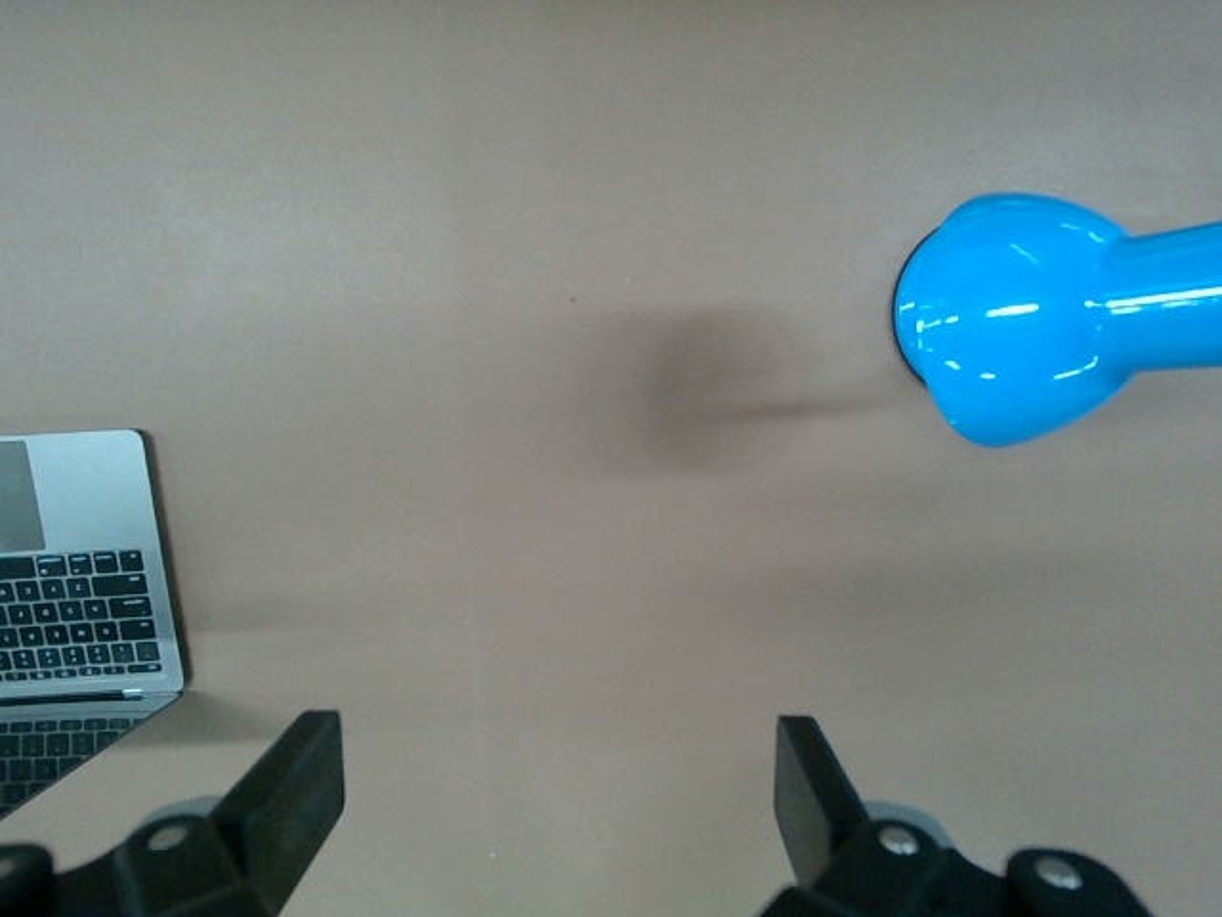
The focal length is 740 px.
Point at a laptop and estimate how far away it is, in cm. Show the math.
Location: (90, 648)
Edges: (93, 432), (93, 755)
Apparent span = 755 - 432 = 323 px
Actual span ~ 22.9 cm
Depth = focal length * actual span / apparent span = 740 * 22.9 / 323 = 52.5 cm
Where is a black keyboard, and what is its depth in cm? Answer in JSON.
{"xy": [73, 610], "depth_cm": 56.5}
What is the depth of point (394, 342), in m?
0.547
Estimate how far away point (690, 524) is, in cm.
57.8
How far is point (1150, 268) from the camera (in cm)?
27.4
